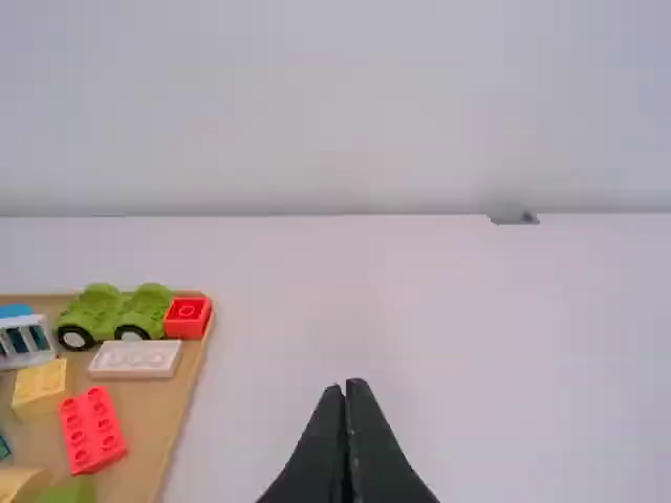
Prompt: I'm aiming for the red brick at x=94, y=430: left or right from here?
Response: Left

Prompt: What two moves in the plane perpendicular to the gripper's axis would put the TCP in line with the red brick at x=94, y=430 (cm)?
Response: Left: 17.1 centimeters and down: 15.6 centimeters

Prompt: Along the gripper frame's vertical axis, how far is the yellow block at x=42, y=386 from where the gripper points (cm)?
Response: Down: 14.4 centimeters

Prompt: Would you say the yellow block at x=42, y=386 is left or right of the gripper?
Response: Left

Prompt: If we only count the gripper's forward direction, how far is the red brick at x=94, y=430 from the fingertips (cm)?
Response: About 12.6 centimeters

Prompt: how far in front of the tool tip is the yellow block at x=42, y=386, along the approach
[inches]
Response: About 6.1 inches

